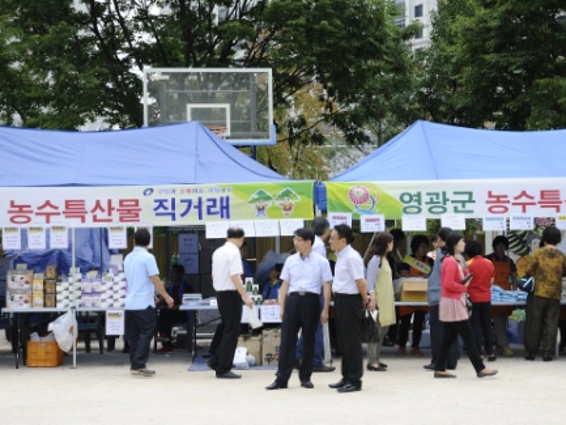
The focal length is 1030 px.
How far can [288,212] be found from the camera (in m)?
13.3

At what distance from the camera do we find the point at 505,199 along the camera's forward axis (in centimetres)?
1361

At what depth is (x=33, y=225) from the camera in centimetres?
1315

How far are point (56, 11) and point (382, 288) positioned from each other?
15.8m

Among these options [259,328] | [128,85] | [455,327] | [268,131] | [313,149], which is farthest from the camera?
[313,149]

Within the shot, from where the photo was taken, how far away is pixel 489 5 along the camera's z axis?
25.0m

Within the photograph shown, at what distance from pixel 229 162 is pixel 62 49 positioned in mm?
12102

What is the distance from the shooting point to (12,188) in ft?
43.1

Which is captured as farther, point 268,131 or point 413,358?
point 268,131

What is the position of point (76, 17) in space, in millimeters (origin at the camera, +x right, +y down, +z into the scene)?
(-5153, -4861, 25829)

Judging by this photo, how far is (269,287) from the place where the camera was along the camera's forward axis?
13.5 metres

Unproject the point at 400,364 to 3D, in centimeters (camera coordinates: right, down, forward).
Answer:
(153, 197, 1339)

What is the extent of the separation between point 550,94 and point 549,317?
1109cm

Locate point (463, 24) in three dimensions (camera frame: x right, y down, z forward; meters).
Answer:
(4.48, -4.68, 25.51)

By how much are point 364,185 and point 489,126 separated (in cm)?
2674

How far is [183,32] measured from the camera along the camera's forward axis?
26.1 metres

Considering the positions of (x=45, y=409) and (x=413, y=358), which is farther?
(x=413, y=358)

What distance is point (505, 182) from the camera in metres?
13.6

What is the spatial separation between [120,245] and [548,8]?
14305mm

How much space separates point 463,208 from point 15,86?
1581 centimetres

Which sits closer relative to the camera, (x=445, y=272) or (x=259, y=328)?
(x=445, y=272)

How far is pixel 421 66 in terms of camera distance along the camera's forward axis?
3175 centimetres

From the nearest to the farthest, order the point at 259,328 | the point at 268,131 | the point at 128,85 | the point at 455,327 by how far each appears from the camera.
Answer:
the point at 455,327
the point at 259,328
the point at 268,131
the point at 128,85
